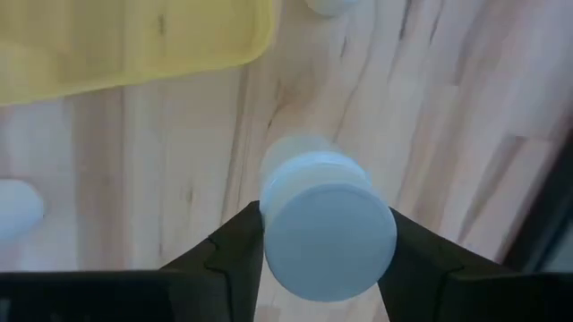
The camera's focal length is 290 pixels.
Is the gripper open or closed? The gripper is closed around an object.
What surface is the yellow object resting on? The yellow object is on a light wooden surface.
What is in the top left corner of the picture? It is a yellow tray-like object with a rounded corner.
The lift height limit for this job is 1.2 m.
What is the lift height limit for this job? 1.2 m
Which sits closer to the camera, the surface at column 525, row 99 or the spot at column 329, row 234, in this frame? spot at column 329, row 234
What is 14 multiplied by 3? 42
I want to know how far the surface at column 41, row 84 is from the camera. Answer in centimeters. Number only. 19.0
